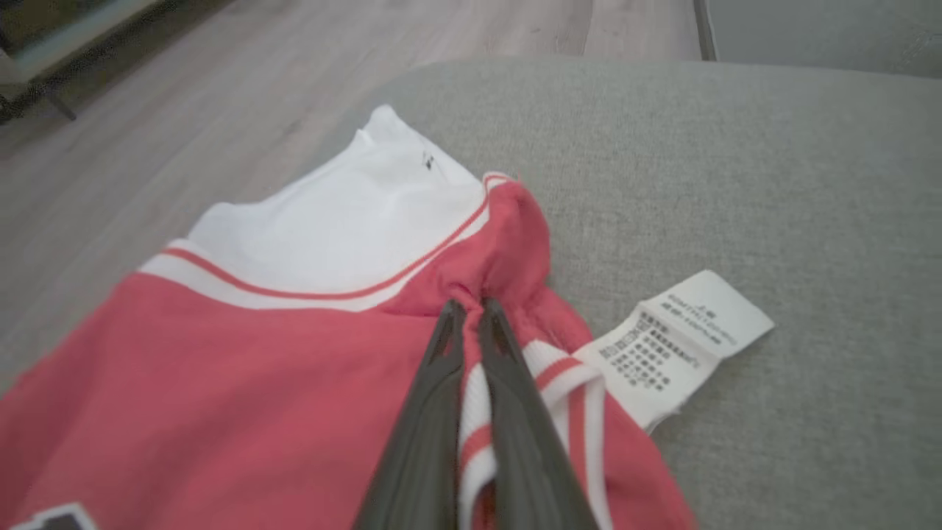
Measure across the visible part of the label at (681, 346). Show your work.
Actual size: about 3.1 cm
Endpoints: (641, 301), (708, 378)
Size in pixels = sqrt((708 - 641)^2 + (378 - 301)^2) = 102 px
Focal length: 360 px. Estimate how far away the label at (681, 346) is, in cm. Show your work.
Depth = focal length * actual size / size in pixels = 360 * 3.1 / 102 = 10.9 cm
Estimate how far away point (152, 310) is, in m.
0.13
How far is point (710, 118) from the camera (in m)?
0.20
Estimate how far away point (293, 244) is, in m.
0.16
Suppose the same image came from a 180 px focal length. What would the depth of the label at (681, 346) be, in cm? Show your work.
Depth = focal length * actual size / size in pixels = 180 * 3.1 / 102 = 5.5 cm
